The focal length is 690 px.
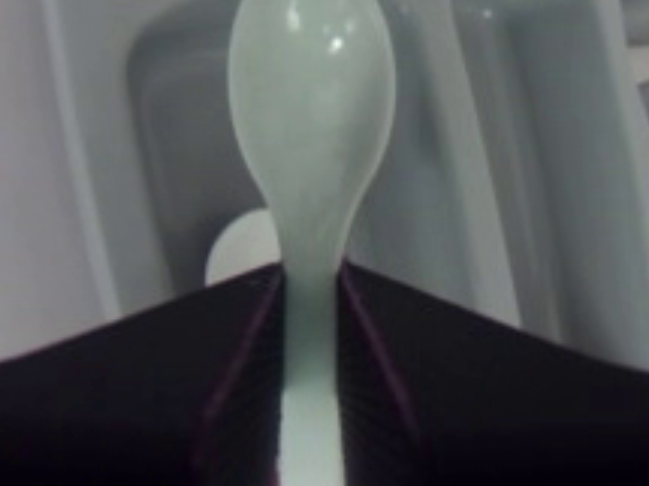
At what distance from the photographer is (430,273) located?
142 mm

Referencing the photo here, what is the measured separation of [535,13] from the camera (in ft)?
0.51

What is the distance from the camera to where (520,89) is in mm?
166

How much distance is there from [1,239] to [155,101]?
0.145 feet

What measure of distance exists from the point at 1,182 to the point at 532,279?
5.17 inches

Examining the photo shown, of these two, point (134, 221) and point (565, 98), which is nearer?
point (134, 221)

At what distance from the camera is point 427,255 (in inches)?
5.58

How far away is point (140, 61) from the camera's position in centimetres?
11.7

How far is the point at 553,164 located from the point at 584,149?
1.0cm

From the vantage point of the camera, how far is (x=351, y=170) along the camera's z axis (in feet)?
0.34

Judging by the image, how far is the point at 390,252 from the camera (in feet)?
0.49

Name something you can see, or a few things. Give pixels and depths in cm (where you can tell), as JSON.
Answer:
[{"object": "grey drawer organizer", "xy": [110, 43], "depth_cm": 10.9}, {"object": "pale green spoon", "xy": [312, 104]}]

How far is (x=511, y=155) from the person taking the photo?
0.565 feet

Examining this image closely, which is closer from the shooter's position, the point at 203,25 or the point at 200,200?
the point at 203,25

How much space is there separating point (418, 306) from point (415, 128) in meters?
0.06

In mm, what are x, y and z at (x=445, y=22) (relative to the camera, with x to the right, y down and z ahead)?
(24, -43, 129)

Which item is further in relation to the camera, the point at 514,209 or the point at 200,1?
the point at 514,209

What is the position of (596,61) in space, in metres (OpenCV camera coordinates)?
(0.064, -0.040, 0.148)
